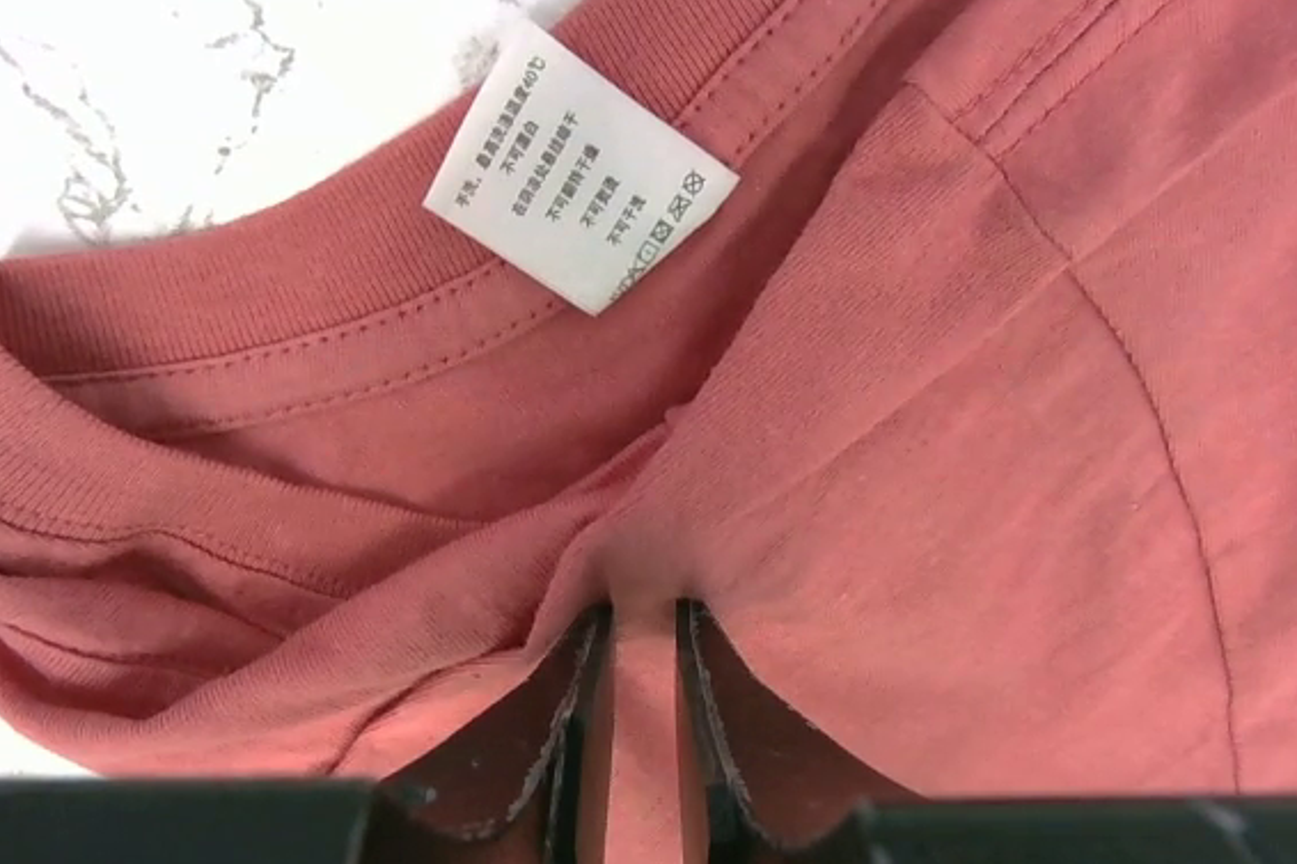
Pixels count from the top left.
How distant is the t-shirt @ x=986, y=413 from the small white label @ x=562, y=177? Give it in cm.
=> 7.6
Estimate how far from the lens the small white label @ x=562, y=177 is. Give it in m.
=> 0.117
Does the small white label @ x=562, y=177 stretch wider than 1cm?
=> Yes.
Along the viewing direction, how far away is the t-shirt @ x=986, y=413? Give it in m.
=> 0.144
